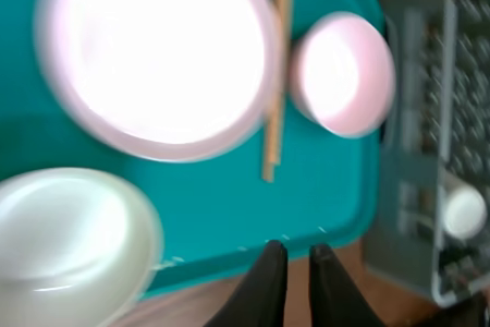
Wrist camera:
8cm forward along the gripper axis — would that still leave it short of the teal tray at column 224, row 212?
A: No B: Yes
B

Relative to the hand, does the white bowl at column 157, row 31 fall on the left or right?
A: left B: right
A

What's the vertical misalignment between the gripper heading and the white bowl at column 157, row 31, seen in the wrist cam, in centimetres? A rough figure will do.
up by 2cm

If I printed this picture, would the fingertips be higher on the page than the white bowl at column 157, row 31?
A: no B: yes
A

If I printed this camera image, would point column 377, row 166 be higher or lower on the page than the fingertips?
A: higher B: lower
A

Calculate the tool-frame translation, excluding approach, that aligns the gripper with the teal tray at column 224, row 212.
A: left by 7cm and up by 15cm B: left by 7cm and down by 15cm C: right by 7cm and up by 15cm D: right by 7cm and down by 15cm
B

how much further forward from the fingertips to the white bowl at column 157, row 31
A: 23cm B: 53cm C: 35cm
A

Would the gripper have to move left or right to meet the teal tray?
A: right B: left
B

